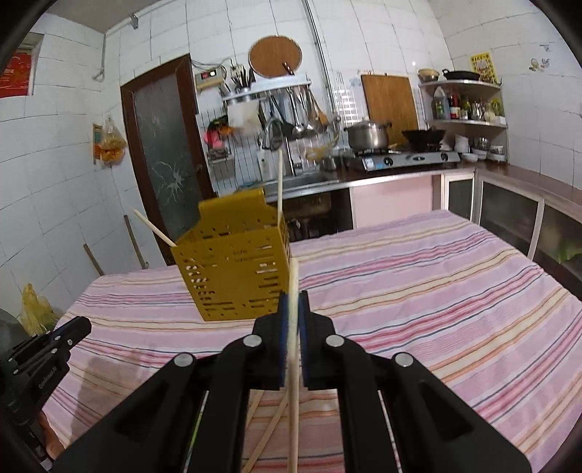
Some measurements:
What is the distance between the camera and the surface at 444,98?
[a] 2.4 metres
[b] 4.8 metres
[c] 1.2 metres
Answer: c
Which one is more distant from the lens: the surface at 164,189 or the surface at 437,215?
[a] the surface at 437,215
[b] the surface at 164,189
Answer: b
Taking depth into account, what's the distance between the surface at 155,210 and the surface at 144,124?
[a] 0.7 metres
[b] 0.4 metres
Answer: a
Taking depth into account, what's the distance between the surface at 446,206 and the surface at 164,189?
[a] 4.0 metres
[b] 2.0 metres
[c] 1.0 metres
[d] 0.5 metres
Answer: b
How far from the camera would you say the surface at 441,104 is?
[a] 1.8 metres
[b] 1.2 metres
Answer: b
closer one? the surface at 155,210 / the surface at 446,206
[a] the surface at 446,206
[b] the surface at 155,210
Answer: a
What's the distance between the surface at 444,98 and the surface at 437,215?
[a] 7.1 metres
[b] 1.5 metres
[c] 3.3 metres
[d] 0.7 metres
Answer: b
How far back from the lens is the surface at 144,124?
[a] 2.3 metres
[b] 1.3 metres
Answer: b
